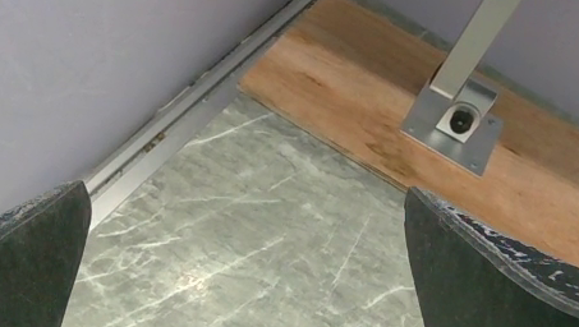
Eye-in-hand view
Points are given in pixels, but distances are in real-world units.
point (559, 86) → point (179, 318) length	0.545 meters
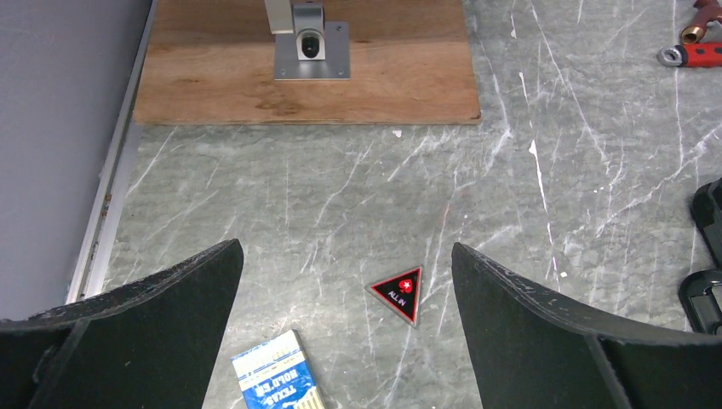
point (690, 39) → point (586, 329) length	0.712 meters
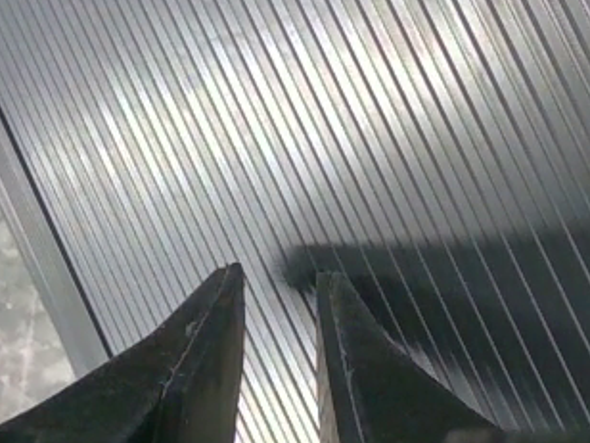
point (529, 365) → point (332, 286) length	0.036 meters
